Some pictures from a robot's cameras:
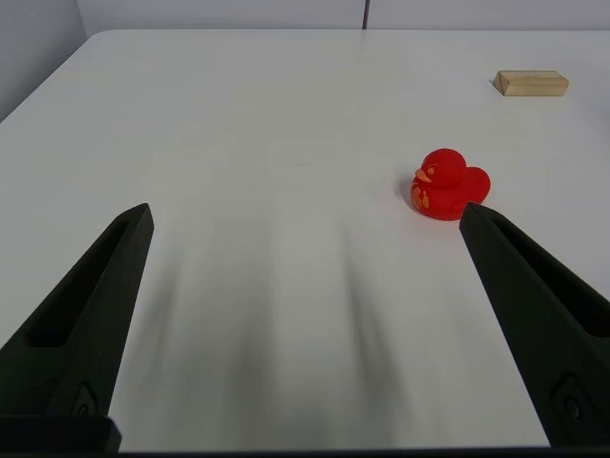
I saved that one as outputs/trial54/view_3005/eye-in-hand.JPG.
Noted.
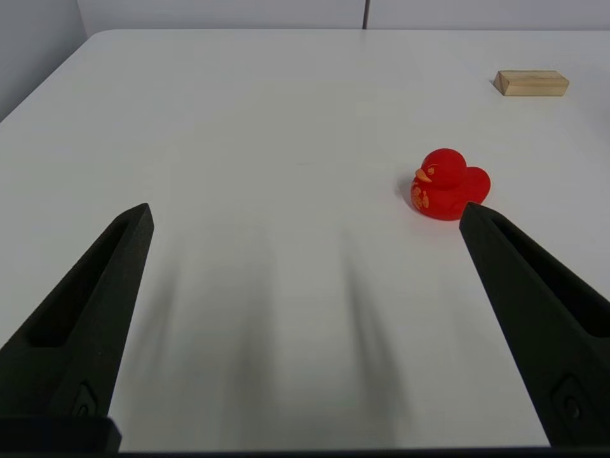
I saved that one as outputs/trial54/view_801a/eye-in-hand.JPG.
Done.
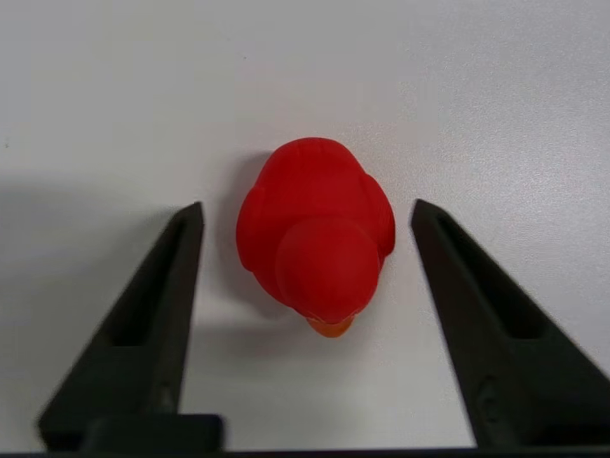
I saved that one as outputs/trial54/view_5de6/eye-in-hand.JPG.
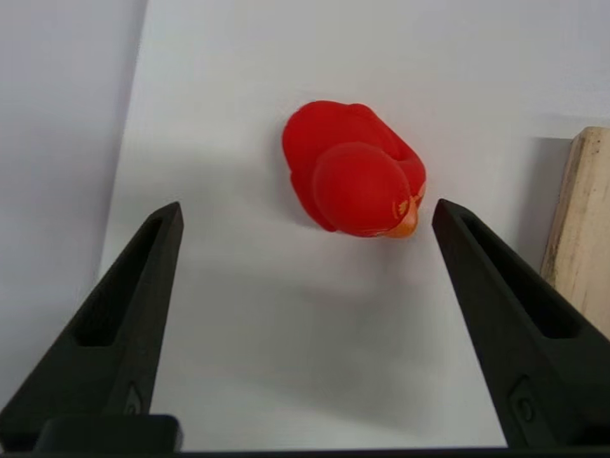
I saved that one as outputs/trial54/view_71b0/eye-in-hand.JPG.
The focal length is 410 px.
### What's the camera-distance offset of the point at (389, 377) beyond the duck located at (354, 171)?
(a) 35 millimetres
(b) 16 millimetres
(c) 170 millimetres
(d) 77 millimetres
(a) 35 millimetres

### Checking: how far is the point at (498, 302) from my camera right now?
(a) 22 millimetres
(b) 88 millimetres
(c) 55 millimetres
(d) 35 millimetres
(b) 88 millimetres

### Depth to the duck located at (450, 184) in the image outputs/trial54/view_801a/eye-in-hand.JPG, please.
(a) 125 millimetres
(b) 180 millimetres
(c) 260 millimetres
(c) 260 millimetres

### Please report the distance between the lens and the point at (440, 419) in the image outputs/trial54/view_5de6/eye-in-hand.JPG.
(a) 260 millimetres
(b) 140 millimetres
(b) 140 millimetres

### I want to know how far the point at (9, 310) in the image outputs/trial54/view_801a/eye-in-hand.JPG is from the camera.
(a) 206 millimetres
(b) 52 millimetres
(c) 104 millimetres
(a) 206 millimetres

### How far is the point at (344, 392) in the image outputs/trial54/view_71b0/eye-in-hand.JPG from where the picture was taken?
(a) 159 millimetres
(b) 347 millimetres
(a) 159 millimetres

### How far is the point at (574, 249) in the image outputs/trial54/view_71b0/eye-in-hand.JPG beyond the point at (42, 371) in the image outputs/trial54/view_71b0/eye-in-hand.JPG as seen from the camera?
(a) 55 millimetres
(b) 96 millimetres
(a) 55 millimetres

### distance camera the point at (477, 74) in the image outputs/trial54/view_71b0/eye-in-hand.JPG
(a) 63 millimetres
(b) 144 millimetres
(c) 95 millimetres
(b) 144 millimetres

